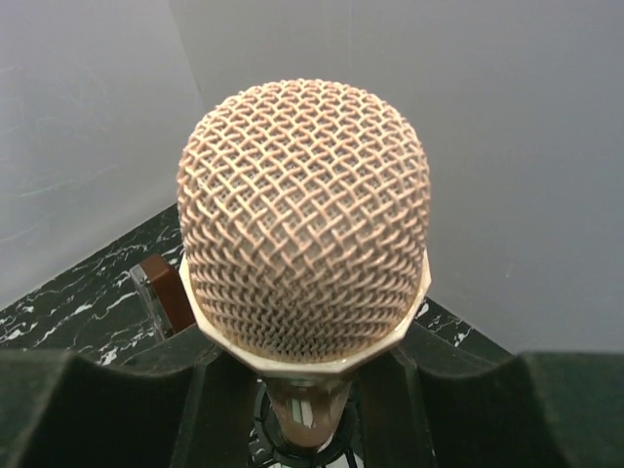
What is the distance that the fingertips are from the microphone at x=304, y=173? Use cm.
The microphone at x=304, y=173 is 9.0 cm away.
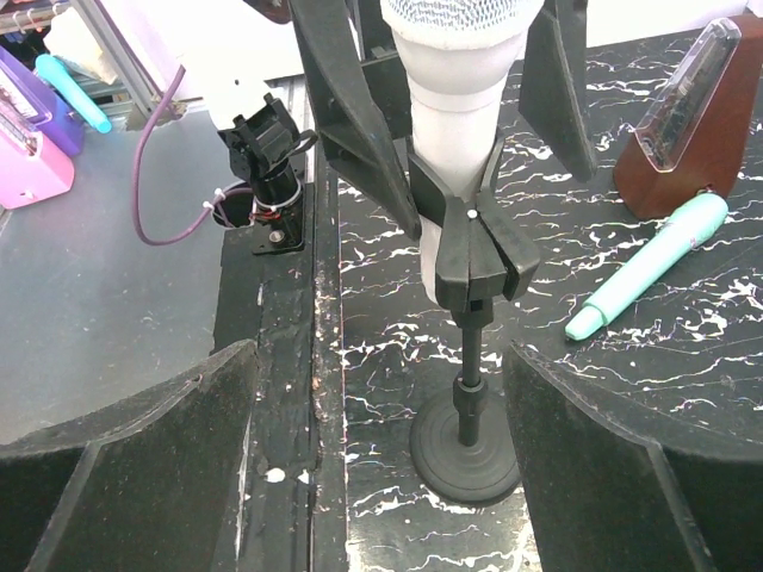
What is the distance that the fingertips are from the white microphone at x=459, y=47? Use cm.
The white microphone at x=459, y=47 is 9.4 cm away.
